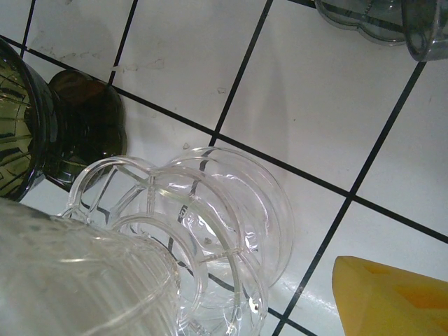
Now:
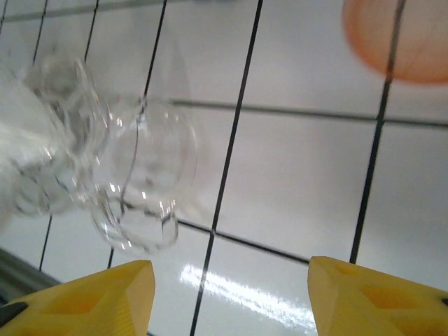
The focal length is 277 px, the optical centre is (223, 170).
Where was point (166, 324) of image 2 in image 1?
out of view
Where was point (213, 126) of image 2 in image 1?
[311, 205]
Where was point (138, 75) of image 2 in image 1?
[211, 95]
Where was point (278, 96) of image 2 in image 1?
[407, 201]
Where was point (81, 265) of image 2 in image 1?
hidden
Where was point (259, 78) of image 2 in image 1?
[389, 170]
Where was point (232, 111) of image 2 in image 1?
[341, 197]
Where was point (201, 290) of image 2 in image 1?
out of view
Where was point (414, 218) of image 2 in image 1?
out of view
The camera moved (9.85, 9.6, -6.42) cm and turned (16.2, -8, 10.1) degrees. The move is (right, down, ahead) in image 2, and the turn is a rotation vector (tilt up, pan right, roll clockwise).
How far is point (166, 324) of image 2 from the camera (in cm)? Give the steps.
In image 1: out of view, so can't triangulate
Depth ≈ 22.5 cm
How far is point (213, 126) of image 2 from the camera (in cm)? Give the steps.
In image 1: (311, 205)
Lens distortion: small
Without the rotation = (311, 205) rotated by (-16.2, 8, -10.1) degrees = (378, 272)
Disparity in x = 378 - 213 = 165 px
Pixels from centre = 378 - 223 = 155 px
Depth = (focal length · move right - pixels from centre · move ahead) / disparity = (277 · 9.85 - 155 · (-6.42)) / 165 = (2728.45 - (-995.1)) / 165 = 3723.55 / 165 = 22.6 cm
